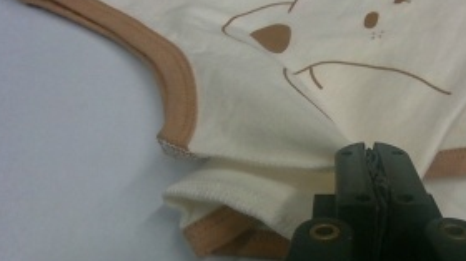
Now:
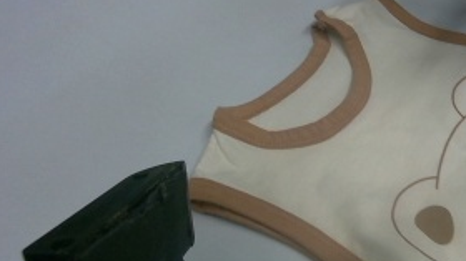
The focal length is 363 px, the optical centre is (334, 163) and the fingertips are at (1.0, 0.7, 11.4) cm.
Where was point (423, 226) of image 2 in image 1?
[260, 39]
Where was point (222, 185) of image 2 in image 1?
out of view
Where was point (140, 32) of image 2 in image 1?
out of view
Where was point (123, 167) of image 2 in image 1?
out of view
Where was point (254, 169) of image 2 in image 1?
out of view
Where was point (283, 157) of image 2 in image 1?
out of view
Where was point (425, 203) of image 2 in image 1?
[270, 22]
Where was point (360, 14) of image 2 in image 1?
out of view
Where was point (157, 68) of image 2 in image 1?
out of view
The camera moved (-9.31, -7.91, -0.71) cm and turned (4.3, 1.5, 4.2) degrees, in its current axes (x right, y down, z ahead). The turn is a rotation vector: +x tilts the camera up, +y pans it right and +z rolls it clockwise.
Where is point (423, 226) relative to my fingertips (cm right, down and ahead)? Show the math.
Same point in image 1: (260, 39)
Lens distortion: small
With the camera's turn undone = (260, 39) rotated by (-4.3, -1.5, -4.2) degrees = (244, 74)
Shift in x = 244 - 423 = -179 px
Pixels from centre = 244 - 334 = -90 px
Depth = (focal length * move right - pixels from centre * move ahead) / shift = (363 * (-9.31) - (-90) * (-0.71)) / (-179) = (-3379.53 - 63.9) / (-179) = -3443.43 / (-179) = 19.2 cm
Right of the camera = (x - centre x) * depth / focal length = (423 - 334) * 19.2 / 363 = 4.7 cm
Down from the camera = (y - centre y) * depth / focal length = (226 - 163) * 19.2 / 363 = 3.3 cm
Offset = (right, down, depth) - fingertips = (4.7, 3.3, 19.2) - (1.0, 0.7, 11.4) = (3.7, 2.6, 7.8) cm
Is that point where the fingertips would close? no
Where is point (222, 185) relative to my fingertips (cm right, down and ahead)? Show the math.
Same point in image 1: out of view, so can't triangulate
Estimated depth: about 18.5 cm
Right of the camera = (x - centre x) * depth / focal length = (222 - 334) * 18.5 / 363 = -5.7 cm
Down from the camera = (y - centre y) * depth / focal length = (185 - 163) * 18.5 / 363 = 1.1 cm
Offset = (right, down, depth) - fingertips = (-5.7, 1.1, 18.5) - (1.0, 0.7, 11.4) = (-6.7, 0.4, 7.1) cm
Is that point where the fingertips would close? no
